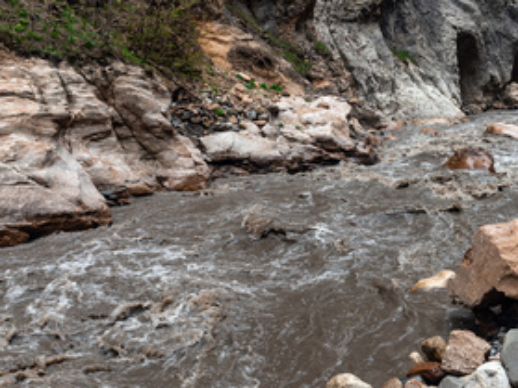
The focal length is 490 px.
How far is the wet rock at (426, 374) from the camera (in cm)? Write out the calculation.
Edge pixels: (412, 365), (443, 377)
Real span: about 23.5 cm
Apparent span = sqrt((443 - 412)^2 + (377 - 365)^2) = 33 px
Distance = focal length * real span / apparent span = 490 * 23.5 / 33 = 348.9 cm
